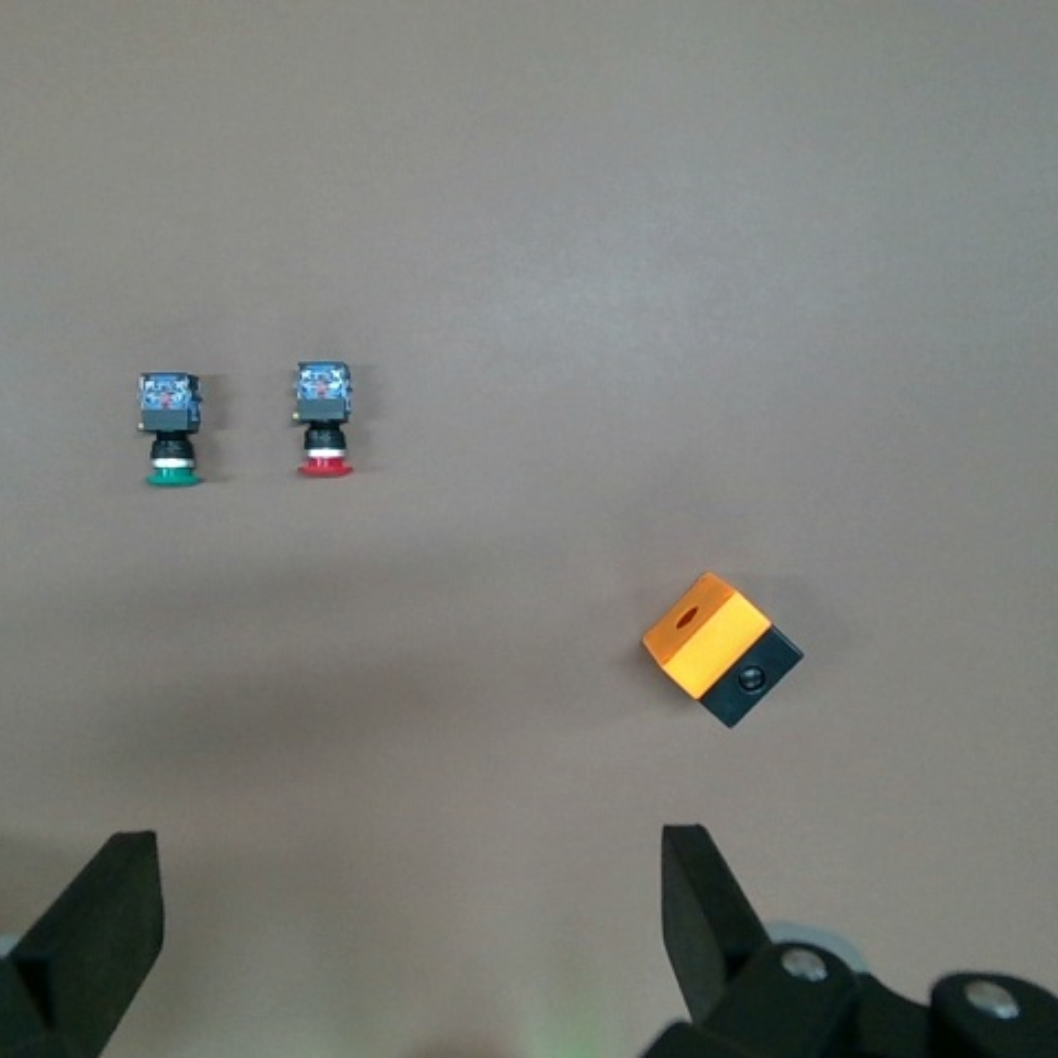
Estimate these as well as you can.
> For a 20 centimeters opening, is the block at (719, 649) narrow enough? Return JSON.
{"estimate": true}
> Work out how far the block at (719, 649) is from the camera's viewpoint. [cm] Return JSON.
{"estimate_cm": 56.5}
